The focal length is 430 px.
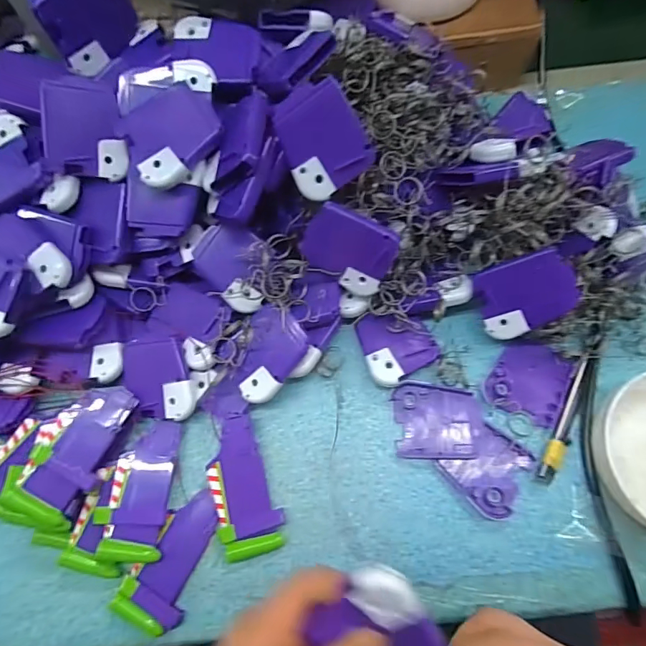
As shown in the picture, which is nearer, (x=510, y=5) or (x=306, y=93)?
(x=306, y=93)

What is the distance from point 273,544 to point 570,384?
0.776 feet

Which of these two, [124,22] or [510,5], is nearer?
[124,22]

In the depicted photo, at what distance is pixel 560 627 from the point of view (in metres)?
0.475

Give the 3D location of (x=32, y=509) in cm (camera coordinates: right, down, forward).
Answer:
(-18.0, 11.6, 26.4)

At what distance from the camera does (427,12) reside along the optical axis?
1.132ft

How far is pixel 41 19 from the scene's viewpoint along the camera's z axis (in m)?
0.268

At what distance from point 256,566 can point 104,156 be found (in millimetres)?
296

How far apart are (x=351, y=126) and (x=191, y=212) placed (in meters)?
0.122

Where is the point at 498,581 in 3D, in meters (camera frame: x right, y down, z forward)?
(0.113, 0.167, 0.275)

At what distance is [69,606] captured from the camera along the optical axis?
281mm

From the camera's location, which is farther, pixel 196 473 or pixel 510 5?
pixel 510 5

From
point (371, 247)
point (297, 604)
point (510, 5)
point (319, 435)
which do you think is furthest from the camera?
point (510, 5)

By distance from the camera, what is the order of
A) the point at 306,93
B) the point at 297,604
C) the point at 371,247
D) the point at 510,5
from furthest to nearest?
the point at 510,5, the point at 371,247, the point at 306,93, the point at 297,604

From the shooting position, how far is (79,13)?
281 millimetres

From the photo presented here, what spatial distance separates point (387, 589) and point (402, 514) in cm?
11.1

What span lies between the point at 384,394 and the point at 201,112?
0.754 feet

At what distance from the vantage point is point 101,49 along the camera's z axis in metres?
0.301

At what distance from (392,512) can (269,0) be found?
0.374 metres

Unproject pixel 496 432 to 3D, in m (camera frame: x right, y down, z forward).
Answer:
(0.122, 0.078, 0.300)

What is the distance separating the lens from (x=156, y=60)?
29.8 cm

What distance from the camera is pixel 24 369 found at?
1.008 feet

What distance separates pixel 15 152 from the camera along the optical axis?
28.5 cm
